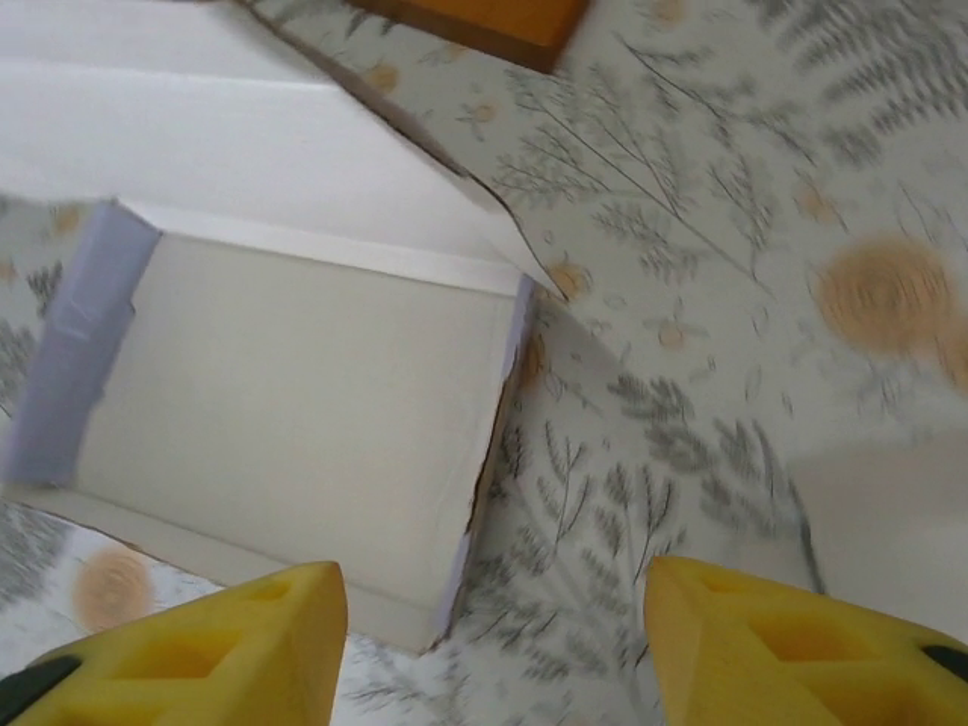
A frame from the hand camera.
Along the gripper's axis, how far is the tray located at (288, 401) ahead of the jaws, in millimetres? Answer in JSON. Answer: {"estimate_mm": 159}
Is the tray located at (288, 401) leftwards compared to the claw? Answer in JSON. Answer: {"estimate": true}
